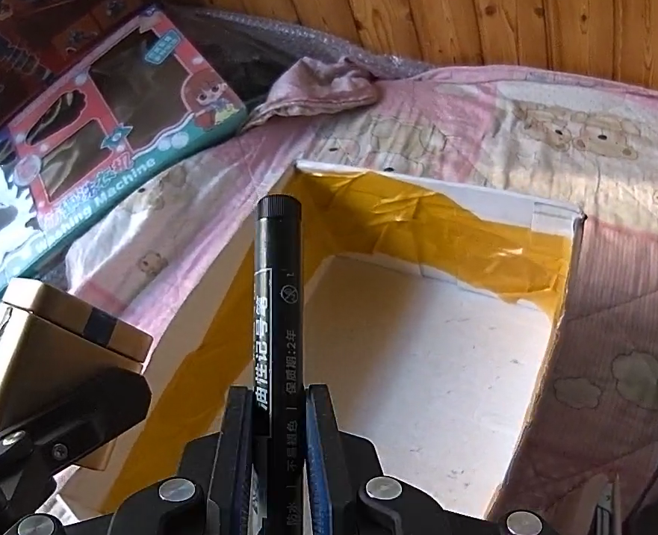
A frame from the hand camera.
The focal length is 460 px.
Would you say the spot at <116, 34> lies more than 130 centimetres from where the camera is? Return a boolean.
false
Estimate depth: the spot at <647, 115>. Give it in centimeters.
45.0 centimetres
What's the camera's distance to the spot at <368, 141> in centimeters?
55.2 centimetres
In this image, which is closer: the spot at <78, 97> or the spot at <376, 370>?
the spot at <376, 370>
